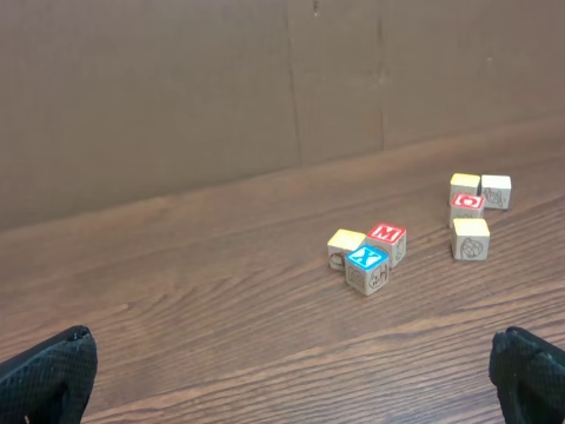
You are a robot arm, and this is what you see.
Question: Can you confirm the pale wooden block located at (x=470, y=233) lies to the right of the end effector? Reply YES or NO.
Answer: YES

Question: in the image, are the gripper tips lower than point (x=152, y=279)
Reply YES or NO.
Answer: YES

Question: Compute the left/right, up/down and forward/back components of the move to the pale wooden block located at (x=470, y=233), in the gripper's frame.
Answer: right by 6.7 inches, down by 4.1 inches and forward by 9.7 inches

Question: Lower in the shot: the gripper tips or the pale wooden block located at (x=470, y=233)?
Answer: the gripper tips

